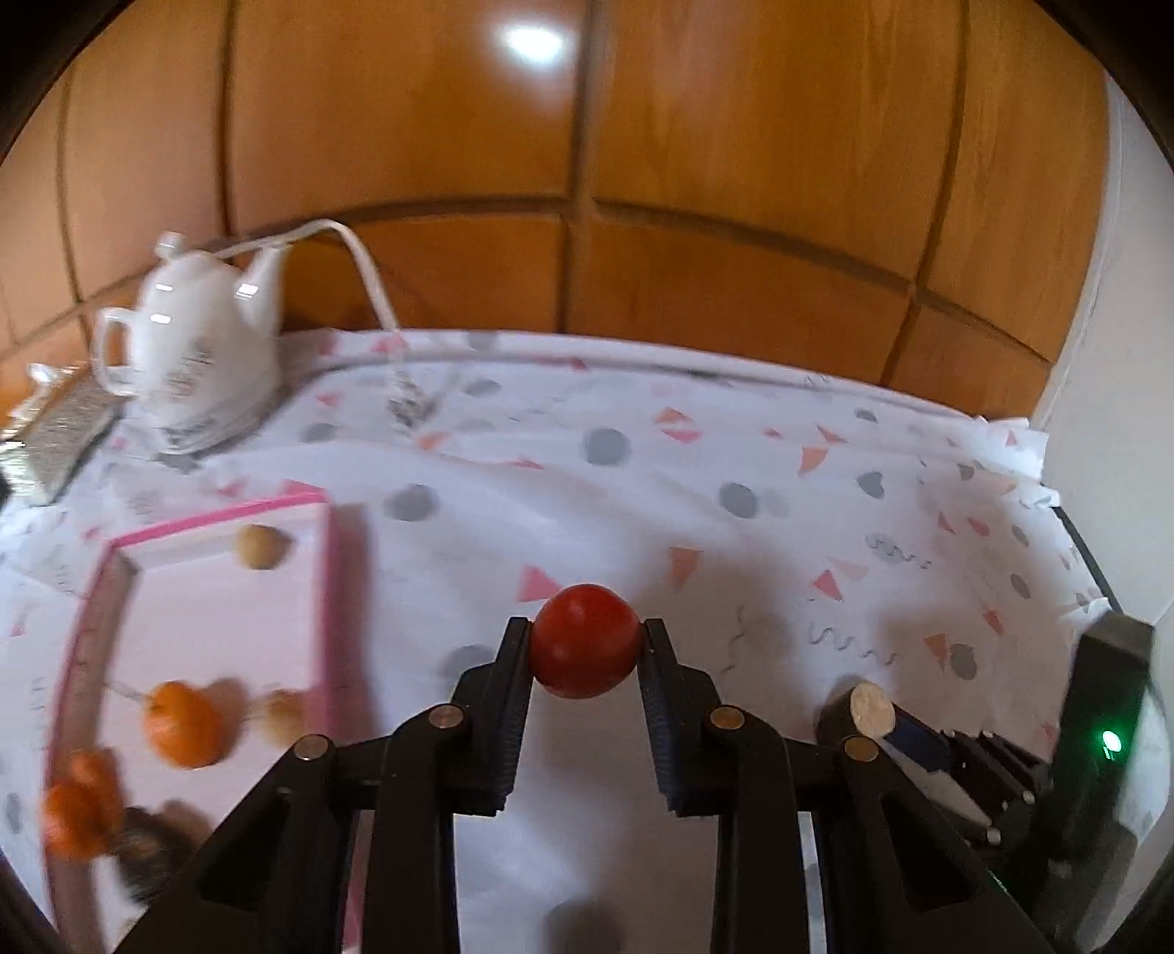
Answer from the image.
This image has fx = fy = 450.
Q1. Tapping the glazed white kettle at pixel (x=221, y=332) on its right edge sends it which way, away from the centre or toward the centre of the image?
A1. Away from the centre

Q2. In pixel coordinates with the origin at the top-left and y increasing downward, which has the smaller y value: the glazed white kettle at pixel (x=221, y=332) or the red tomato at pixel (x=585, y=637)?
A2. The glazed white kettle

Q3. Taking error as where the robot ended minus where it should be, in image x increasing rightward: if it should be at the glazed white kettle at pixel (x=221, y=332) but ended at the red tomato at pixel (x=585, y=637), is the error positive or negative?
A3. Positive

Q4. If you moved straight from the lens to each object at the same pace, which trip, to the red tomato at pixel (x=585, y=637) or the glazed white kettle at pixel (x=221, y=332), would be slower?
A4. The glazed white kettle

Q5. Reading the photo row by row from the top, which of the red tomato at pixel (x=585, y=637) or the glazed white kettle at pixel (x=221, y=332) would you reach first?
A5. The glazed white kettle

